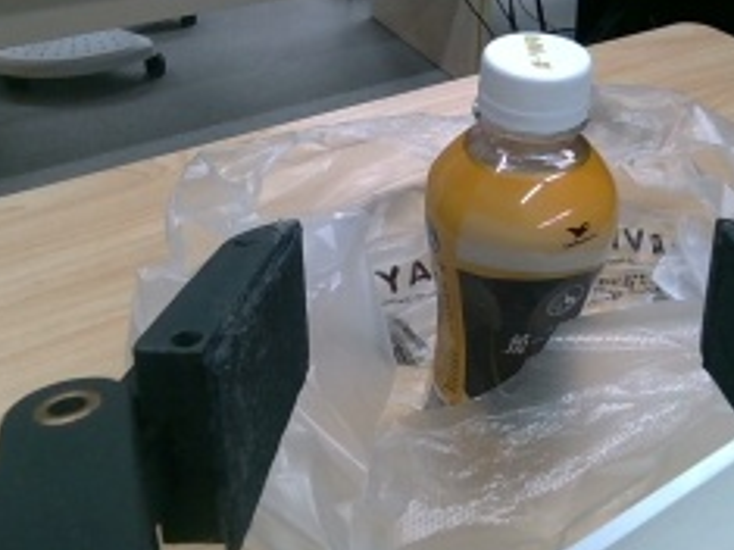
In image coordinates, must the bottle move up or down to reach the white cap at [535, 76]? Answer: Up.
Which way should someone move the white cap at [535, 76] so it appears centred left-to-right in the photo, with the camera unchanged? Answer: Left.
Can you confirm whether the white cap at [535, 76] is narrower than 1 centimeter? Answer: No.
To be centred horizontally in the shot, must the bottle move to the right or to the left? Answer: Left.
